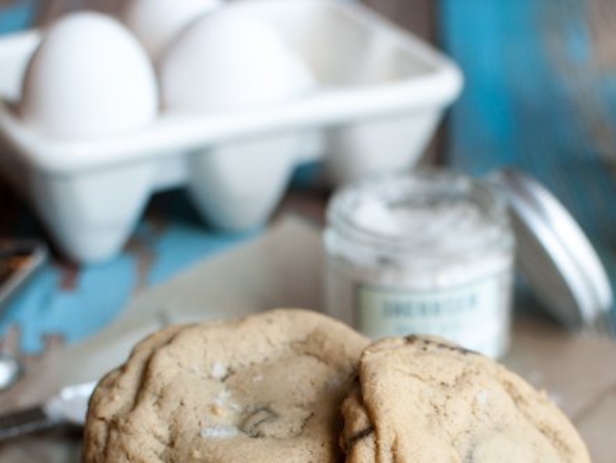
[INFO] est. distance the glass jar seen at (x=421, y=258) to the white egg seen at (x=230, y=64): 12 cm
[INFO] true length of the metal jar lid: 6 cm
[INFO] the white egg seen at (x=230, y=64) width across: 5 cm
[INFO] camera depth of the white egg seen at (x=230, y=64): 58 cm
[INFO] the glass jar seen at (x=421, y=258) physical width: 6 cm
